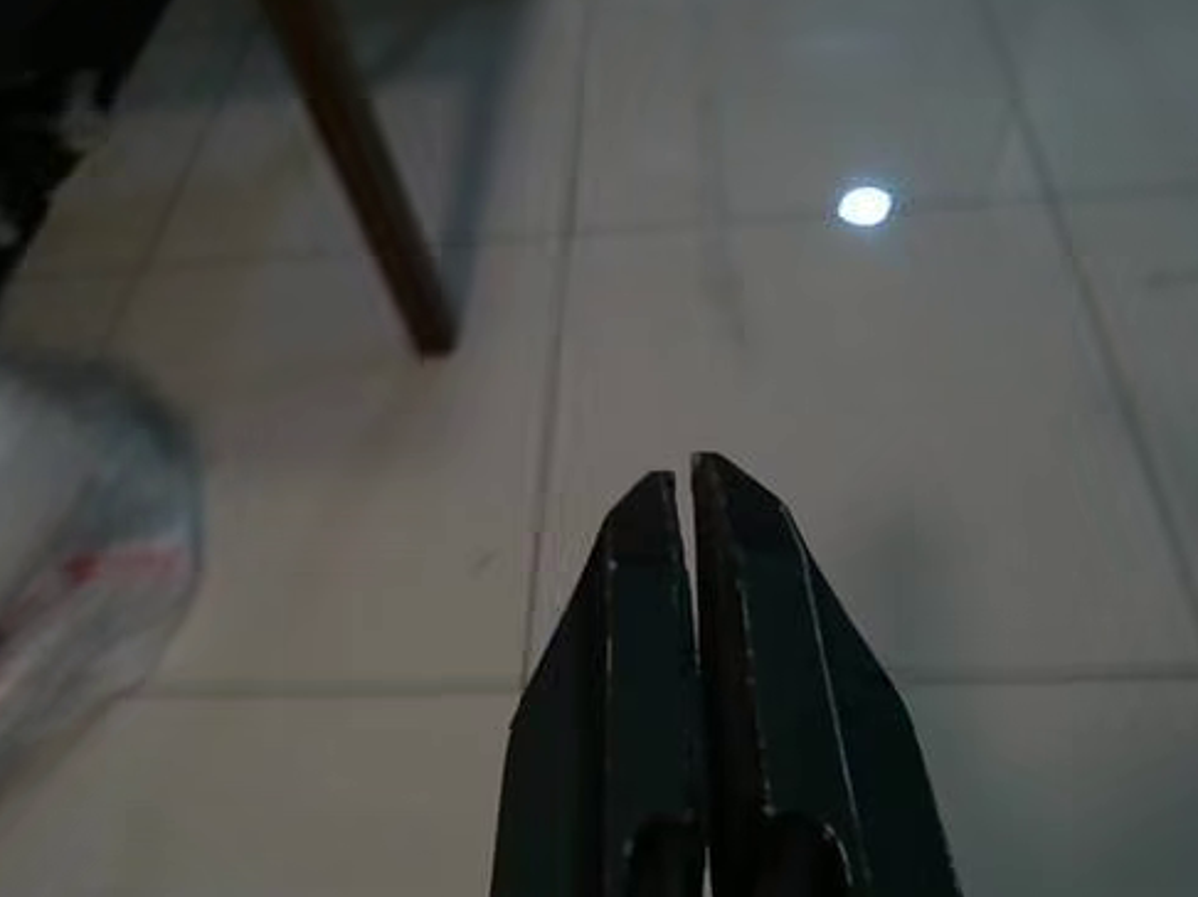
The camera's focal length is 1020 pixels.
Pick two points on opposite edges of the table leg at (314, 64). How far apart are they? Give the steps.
Real size ≈ 4.9 cm
Opposite edges: (293, 74), (348, 51)
Size in the image = √((348 − 293)² + (74 − 51)²) = 60 px
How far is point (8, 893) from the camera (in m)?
0.826
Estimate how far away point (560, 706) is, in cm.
7.0
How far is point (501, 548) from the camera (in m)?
0.938
